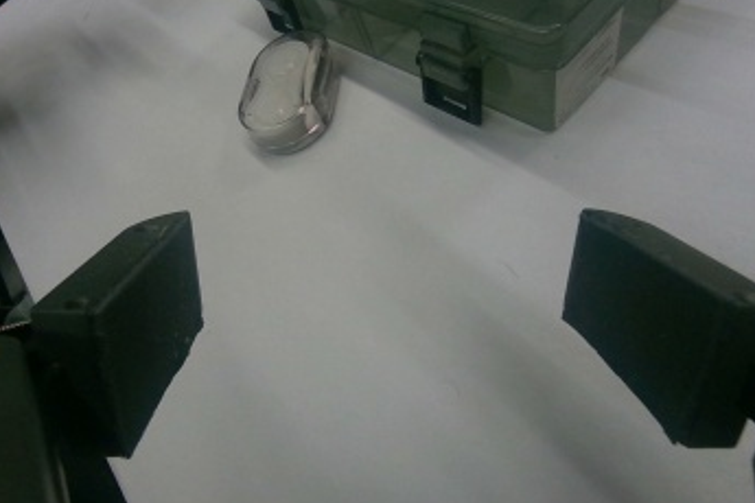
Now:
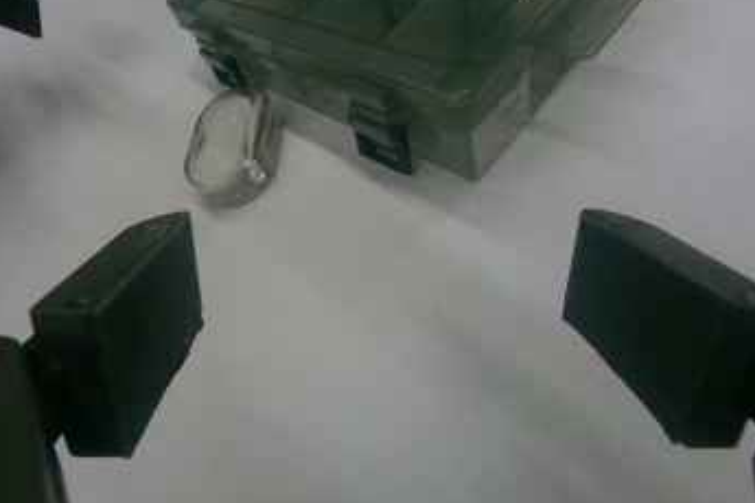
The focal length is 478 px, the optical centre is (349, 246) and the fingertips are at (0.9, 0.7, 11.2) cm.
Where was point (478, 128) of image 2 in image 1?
[564, 70]
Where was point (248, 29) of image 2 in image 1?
out of view
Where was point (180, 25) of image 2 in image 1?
out of view
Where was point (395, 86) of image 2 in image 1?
[474, 21]
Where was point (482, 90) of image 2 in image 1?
[576, 24]
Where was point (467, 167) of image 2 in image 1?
[544, 116]
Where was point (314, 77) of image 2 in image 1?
[380, 16]
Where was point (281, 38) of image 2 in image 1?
out of view
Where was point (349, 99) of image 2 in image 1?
[420, 39]
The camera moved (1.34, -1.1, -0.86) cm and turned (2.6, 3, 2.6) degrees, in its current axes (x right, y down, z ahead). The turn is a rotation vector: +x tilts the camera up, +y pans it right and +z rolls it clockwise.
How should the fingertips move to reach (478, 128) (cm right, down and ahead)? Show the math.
Match in image 1: (564, 70)
Lens distortion: small
With the camera's turn undone = (564, 70) rotated by (-2.6, -3, -2.6) degrees = (524, 89)
Shift in x = 524 − 478 = 46 px
Pixels from centre = 524 − 349 = 175 px
Depth = (focal length × move right − pixels from centre × move ahead) / shift = (478 × 1.34 − 175 × (-0.86)) / 46 = (640.52 − (-150.5)) / 46 = 791.02 / 46 = 17.2 cm
Right of the camera = (x − centre x) × depth / focal length = (478 − 349) × 17.2 / 478 = 4.6 cm
Down from the camera = (y − centre y) × depth / focal length = (128 − 246) × 17.2 / 478 = -4.2 cm
From the fingertips = (right, down, depth) − fingertips = (4.6, -4.2, 17.2) − (0.9, 0.7, 11.2) = (3.7, -4.9, 6.0) cm
Would closing now pinch that exact spot? no
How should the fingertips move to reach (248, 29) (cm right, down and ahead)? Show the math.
Match in image 1: out of view, so can't triangulate
Depth by eye ≈ 21.6 cm
Right of the camera = (x − centre x) × depth / focal length = (248 − 349) × 21.6 / 478 = -4.6 cm
Down from the camera = (y − centre y) × depth / focal length = (29 − 246) × 21.6 / 478 = -9.8 cm
From the fingertips = (right, down, depth) − fingertips = (-4.6, -9.8, 21.6) − (0.9, 0.7, 11.2) = (-5.5, -10.5, 10.4) cm
Would closing now pinch that exact spot? no
